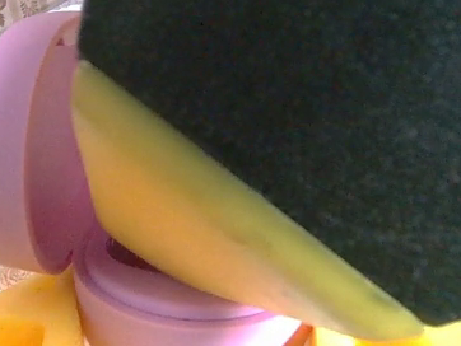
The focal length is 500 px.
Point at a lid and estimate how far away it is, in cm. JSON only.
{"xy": [27, 188], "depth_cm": 6.0}
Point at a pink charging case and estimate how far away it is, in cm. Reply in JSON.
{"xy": [186, 345], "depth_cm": 6.2}
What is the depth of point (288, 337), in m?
0.067
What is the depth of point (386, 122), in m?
0.034
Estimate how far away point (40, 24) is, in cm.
7.0
